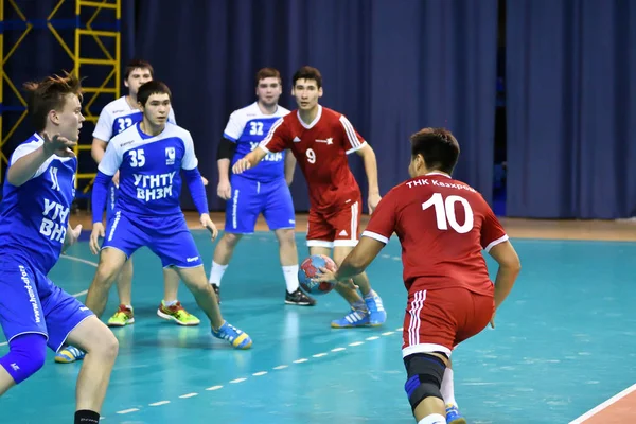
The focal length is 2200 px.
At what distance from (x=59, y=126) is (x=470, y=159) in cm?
2178

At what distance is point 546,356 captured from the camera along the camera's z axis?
13.8 meters

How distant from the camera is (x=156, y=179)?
14.4 meters

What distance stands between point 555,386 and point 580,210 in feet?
60.3

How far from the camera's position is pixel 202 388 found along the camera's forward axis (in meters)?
12.1

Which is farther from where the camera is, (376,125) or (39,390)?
(376,125)

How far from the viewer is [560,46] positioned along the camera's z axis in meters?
30.0

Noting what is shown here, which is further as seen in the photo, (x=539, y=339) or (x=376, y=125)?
(x=376, y=125)

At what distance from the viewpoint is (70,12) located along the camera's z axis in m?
33.5

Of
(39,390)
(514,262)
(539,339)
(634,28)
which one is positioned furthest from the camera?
(634,28)

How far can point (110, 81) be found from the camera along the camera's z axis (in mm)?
33500

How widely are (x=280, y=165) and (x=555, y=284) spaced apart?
8.84 ft

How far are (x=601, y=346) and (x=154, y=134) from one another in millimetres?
3244

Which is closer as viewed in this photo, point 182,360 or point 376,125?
point 182,360

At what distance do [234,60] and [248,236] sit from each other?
22.5ft

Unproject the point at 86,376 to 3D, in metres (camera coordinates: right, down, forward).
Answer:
(-0.99, 0.70, 9.34)

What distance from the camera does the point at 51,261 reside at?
987 centimetres

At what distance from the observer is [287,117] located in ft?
52.5

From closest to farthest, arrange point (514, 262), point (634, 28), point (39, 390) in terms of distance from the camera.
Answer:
point (514, 262), point (39, 390), point (634, 28)

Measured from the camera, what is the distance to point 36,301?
933 centimetres

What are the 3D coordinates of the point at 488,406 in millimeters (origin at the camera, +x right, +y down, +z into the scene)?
(880, 1006, 11359)

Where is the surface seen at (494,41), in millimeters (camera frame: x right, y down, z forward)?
(2436, -2348, 30297)

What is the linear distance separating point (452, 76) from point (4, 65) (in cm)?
747
